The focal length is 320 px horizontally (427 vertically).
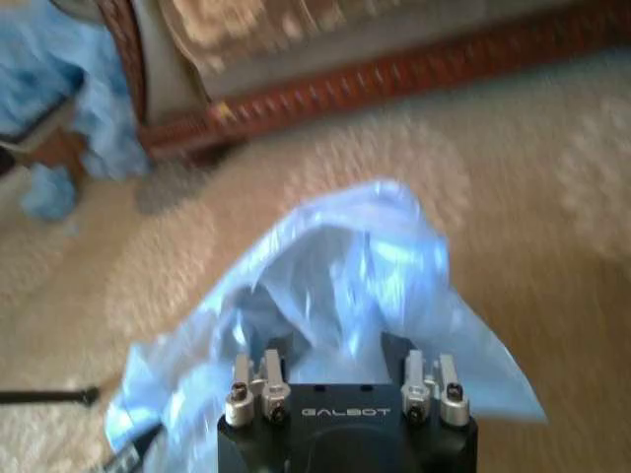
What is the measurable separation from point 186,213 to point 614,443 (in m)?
0.95

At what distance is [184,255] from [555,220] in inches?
32.23

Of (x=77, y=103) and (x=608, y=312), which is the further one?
(x=77, y=103)

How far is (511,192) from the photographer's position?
0.63 metres

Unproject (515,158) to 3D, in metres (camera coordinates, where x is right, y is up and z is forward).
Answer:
(0.412, 0.133, 0.671)

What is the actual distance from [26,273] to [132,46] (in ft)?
2.24

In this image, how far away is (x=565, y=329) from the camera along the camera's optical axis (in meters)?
0.48

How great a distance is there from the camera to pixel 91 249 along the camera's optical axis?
0.98 m

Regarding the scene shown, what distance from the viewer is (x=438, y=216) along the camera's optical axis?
25.88 inches

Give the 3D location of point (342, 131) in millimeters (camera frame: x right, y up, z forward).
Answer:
(67, 234, 903)

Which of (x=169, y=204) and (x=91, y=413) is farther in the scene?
(x=169, y=204)

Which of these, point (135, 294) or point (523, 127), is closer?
point (523, 127)

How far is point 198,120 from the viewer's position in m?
0.89

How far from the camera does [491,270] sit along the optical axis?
562mm

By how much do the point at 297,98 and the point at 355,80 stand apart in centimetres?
14.9

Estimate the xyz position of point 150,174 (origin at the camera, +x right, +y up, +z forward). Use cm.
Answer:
(-58.7, 17.8, 111.7)

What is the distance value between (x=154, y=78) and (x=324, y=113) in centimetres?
45.1

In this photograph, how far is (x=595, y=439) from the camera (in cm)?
40.8

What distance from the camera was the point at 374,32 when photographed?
0.69 meters

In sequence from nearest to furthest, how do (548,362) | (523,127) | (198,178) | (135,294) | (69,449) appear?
(548,362) < (69,449) < (523,127) < (135,294) < (198,178)

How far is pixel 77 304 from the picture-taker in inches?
33.90

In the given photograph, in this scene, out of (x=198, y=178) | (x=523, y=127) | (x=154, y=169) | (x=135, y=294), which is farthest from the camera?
(x=154, y=169)

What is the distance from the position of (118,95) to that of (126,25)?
397mm
